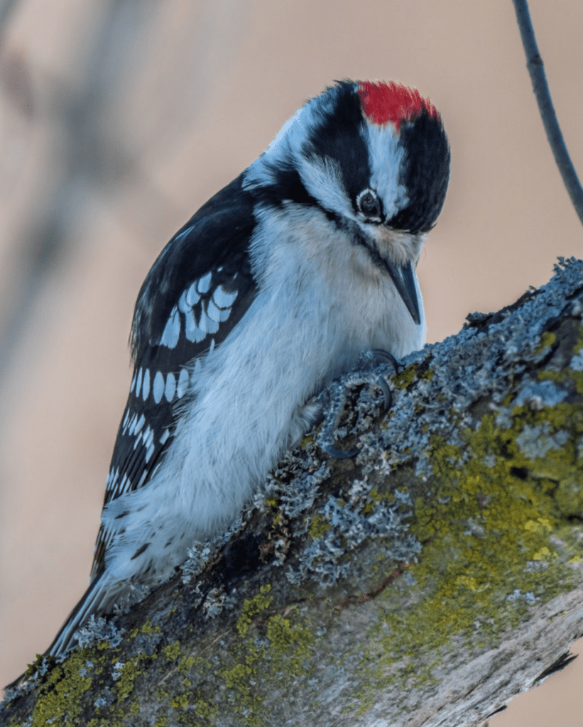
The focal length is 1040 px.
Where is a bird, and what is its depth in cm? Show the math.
Pixel: (265, 324)
Edges: (55, 656), (412, 89)
Apparent size = √((412 - 55)² + (656 - 89)²) = 670 px
Real size ≈ 13.5 cm
Distance from the camera = focal length × real size / apparent size = 1040 × 13.5 / 670 = 21.0 cm
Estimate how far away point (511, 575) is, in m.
0.154
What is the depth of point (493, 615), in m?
0.158
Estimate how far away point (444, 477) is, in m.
0.156
